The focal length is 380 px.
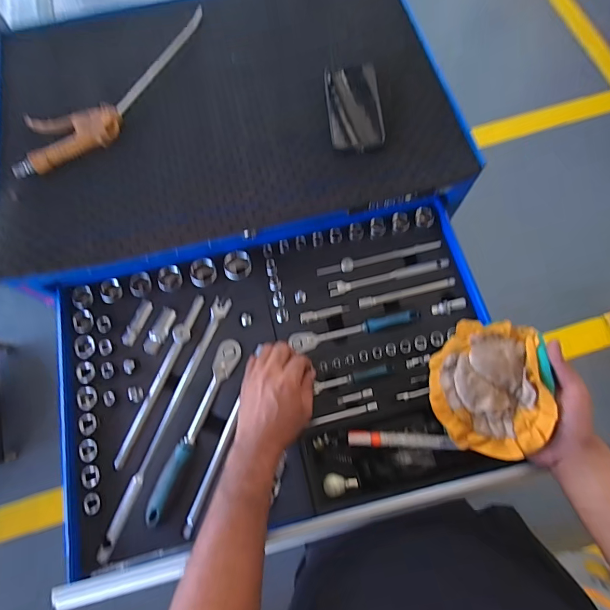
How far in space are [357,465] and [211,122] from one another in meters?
0.54

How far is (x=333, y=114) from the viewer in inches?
21.90

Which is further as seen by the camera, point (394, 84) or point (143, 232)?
point (394, 84)

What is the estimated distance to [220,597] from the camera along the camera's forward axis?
1.155 ft

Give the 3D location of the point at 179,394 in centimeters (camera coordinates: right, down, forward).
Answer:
(-17.2, 12.2, 52.6)

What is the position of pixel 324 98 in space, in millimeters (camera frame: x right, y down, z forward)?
(29, -305, 565)

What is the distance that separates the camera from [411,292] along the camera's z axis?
569mm

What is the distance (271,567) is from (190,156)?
2.453 feet

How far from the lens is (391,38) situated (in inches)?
23.56

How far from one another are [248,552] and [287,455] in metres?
0.13

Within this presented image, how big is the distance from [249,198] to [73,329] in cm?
31.6

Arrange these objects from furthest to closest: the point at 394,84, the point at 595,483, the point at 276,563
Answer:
the point at 276,563 > the point at 394,84 > the point at 595,483

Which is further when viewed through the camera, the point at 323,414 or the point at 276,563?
the point at 276,563

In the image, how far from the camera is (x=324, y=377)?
52.8cm

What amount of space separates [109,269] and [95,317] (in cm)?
7.7

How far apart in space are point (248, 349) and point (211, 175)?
0.831ft

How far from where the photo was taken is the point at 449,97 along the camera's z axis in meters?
0.57

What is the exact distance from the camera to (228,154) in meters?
0.56

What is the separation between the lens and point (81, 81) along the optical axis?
2.024ft

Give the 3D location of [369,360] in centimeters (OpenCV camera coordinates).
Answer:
(8.8, 7.6, 52.8)

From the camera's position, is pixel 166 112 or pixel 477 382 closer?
pixel 477 382

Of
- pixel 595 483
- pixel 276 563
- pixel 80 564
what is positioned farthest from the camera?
pixel 276 563

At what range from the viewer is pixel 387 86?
567mm
